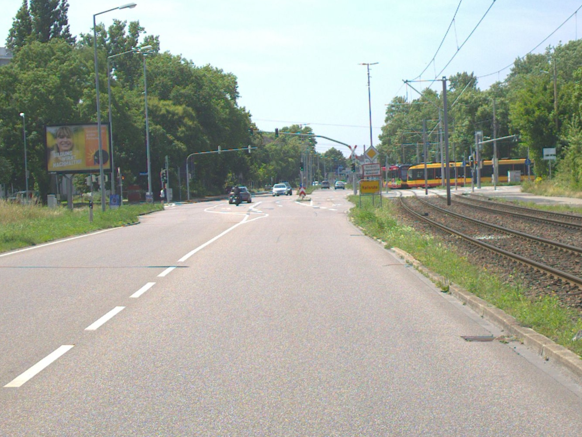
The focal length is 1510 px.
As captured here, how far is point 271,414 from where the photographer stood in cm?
997

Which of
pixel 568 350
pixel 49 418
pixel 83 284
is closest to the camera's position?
pixel 49 418

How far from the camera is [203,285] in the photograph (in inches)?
874

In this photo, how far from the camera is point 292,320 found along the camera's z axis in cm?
1686

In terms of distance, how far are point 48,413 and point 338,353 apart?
4.13m

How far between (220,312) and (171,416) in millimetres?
7719

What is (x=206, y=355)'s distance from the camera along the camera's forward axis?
13474 millimetres

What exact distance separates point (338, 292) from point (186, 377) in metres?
9.14

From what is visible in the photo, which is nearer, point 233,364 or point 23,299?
point 233,364

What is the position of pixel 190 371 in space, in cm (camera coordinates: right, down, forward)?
(-84, 126, 1250)

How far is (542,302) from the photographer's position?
1758cm

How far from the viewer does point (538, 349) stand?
14.1 m

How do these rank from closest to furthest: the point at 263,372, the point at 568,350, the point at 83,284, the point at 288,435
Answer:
the point at 288,435, the point at 263,372, the point at 568,350, the point at 83,284

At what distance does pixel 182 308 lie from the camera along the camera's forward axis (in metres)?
18.2

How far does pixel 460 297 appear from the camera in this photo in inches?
794

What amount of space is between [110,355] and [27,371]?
4.35 ft

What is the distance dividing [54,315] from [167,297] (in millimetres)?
2539

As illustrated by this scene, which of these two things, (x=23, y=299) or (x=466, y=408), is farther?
(x=23, y=299)

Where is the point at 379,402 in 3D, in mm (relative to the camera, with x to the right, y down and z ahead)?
(623, 1289, 10610)

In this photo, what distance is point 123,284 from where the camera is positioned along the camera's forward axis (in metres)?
22.2

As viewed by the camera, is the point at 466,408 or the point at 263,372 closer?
the point at 466,408

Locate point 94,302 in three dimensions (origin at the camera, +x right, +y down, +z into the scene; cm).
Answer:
(-245, 104, 1878)

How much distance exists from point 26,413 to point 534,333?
6.31 m
